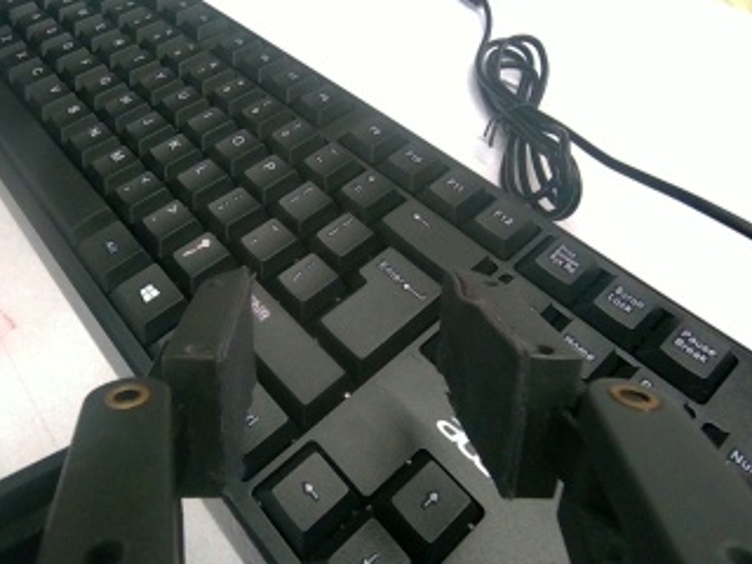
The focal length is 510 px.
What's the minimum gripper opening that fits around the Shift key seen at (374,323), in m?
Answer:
Probably around 0.020 m.
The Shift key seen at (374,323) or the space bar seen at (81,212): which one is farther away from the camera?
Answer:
The space bar sits farther back.
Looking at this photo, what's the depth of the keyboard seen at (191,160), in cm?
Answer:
It's about 18.3 cm away.
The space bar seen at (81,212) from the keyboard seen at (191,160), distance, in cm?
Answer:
That's roughly 4.2 cm.
